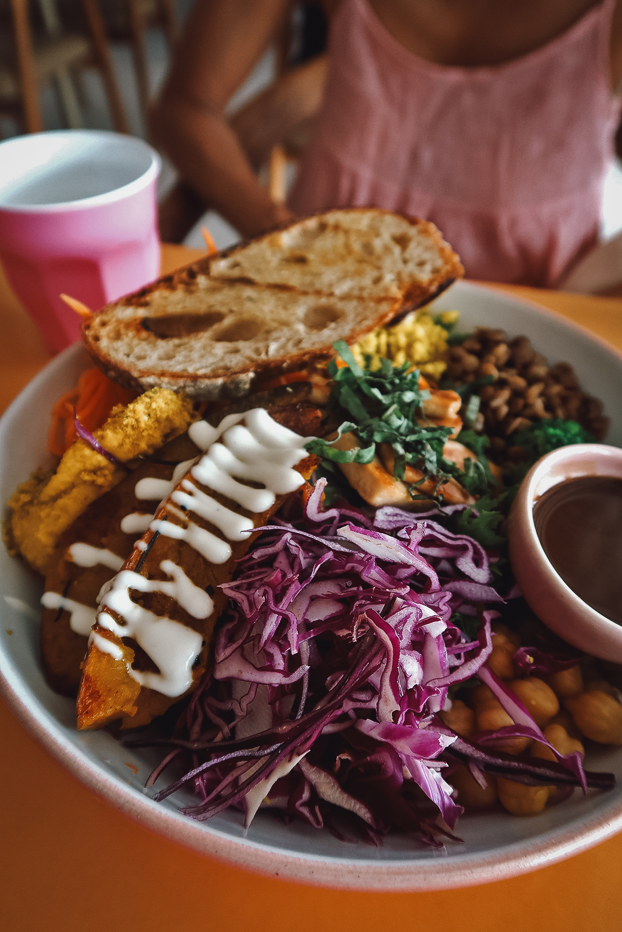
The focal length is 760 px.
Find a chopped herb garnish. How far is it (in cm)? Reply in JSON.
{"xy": [385, 419], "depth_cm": 26.8}
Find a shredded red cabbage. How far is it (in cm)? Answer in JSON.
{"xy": [349, 676], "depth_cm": 21.9}
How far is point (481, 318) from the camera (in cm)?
35.6
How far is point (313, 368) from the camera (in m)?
0.290
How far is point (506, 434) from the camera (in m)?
0.314
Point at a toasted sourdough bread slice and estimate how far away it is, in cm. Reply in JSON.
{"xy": [272, 303], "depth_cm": 32.0}
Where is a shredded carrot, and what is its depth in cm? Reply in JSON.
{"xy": [86, 408], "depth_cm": 28.3}
